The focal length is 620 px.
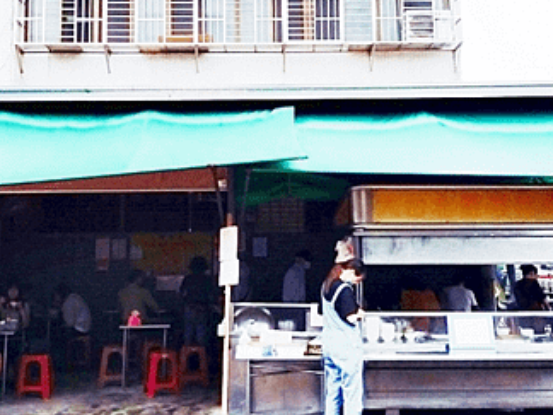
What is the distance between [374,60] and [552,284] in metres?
11.1

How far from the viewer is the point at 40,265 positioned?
12.2 metres

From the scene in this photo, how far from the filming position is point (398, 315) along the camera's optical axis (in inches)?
255

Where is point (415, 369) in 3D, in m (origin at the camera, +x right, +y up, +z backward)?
(1.40, -1.64, -6.29)

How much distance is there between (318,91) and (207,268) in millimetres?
5461

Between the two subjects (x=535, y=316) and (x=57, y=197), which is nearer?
(x=535, y=316)

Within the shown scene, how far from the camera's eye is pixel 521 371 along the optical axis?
249 inches

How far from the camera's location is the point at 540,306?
873 cm

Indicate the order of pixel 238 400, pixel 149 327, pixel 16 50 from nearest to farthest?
pixel 238 400, pixel 149 327, pixel 16 50

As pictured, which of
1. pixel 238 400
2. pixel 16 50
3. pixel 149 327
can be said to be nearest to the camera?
pixel 238 400

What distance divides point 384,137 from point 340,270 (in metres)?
1.55

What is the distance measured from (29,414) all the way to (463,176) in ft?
18.9

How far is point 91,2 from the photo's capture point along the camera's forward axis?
11.3 m

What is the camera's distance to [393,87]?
679cm

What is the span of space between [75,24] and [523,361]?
9.19m

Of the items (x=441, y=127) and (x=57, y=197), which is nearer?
(x=441, y=127)

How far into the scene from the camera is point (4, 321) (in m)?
8.81

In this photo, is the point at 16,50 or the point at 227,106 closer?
the point at 227,106

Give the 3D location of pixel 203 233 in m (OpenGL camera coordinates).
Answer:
(-1.46, -0.51, -12.38)

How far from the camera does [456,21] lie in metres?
11.2

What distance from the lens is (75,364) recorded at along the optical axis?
10752 millimetres

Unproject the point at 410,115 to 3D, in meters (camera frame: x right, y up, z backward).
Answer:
(1.50, 1.03, -7.08)

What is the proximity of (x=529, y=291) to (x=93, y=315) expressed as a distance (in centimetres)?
796
